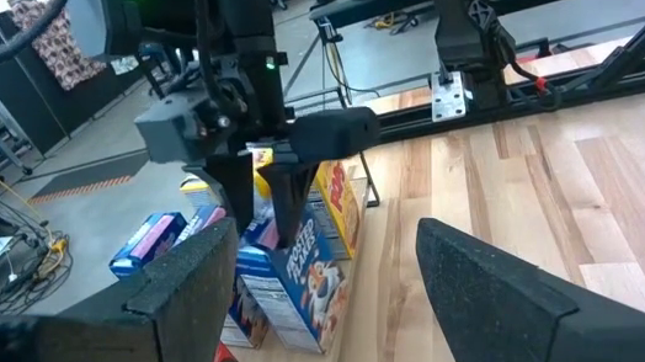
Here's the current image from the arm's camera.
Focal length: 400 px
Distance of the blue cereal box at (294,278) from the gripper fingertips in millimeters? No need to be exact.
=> Close to 223 millimeters.
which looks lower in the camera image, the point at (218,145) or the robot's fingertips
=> In the camera image, the robot's fingertips appear lower than the point at (218,145).
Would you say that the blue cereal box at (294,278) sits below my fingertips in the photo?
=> Yes.
